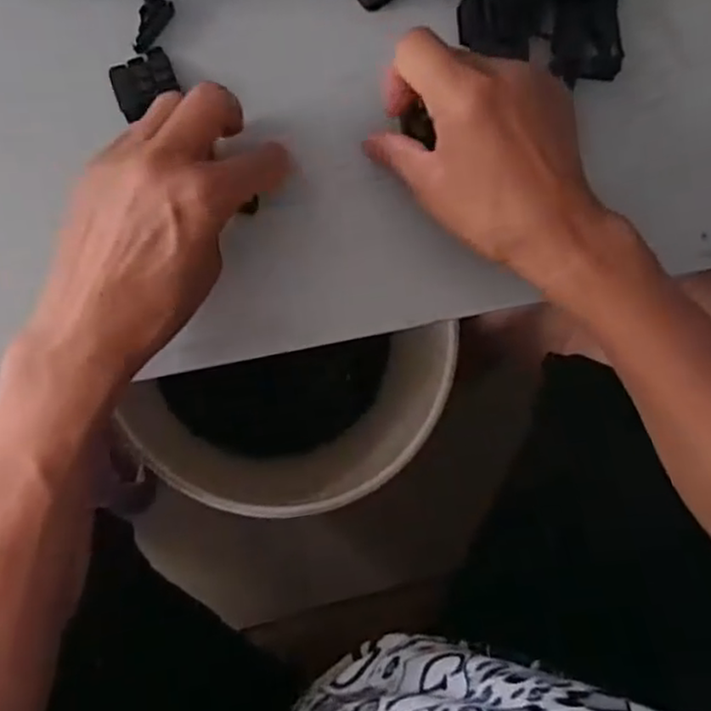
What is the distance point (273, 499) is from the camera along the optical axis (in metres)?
0.794

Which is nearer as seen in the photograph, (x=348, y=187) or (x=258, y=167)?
(x=258, y=167)

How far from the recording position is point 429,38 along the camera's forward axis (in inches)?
11.25

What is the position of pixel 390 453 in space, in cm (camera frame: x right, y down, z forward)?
(2.9, 8.1, 60.2)

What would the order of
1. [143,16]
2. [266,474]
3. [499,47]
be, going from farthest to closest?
[266,474], [499,47], [143,16]

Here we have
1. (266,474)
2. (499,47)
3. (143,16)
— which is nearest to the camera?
(143,16)

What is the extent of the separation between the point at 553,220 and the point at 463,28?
13.7cm

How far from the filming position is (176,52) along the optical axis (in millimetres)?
334

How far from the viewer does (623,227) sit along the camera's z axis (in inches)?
11.84

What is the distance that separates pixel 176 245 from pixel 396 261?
0.435ft

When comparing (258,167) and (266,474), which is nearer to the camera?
(258,167)

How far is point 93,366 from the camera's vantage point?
267 millimetres

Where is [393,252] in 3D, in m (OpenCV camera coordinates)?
(0.020, -0.056, 0.356)

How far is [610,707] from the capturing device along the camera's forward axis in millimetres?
261

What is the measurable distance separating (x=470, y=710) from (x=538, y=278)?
17.4 cm

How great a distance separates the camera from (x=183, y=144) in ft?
0.852

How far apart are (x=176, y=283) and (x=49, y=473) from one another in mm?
88

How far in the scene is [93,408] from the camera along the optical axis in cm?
27.0

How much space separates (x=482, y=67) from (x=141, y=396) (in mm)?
571

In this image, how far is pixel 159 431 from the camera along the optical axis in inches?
29.89

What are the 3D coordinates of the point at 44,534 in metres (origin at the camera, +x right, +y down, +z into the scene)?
(-0.122, 0.069, 0.270)

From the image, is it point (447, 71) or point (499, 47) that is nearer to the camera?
point (447, 71)

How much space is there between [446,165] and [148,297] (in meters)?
0.139
